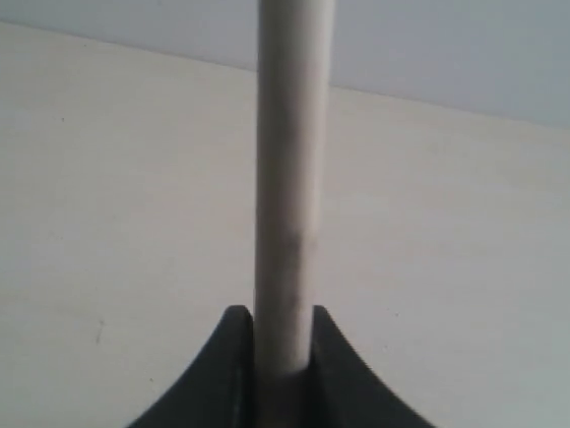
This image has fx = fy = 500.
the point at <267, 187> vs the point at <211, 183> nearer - The point at <267, 187>.
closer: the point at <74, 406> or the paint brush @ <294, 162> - The paint brush @ <294, 162>.
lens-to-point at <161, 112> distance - 38.0cm.
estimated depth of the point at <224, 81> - 43.5cm.
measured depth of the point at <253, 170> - 35.8cm.
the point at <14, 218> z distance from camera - 27.7cm.
